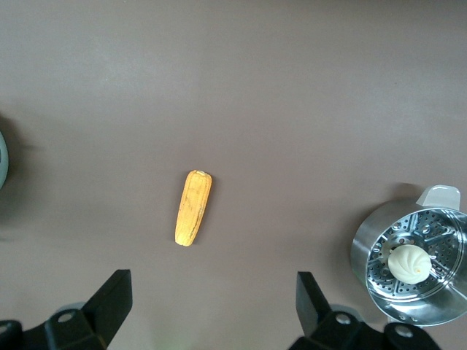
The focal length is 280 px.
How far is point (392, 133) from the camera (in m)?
0.55
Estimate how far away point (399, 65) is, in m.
0.53
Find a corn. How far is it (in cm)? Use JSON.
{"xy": [197, 189], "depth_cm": 53.6}
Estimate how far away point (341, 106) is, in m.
0.55
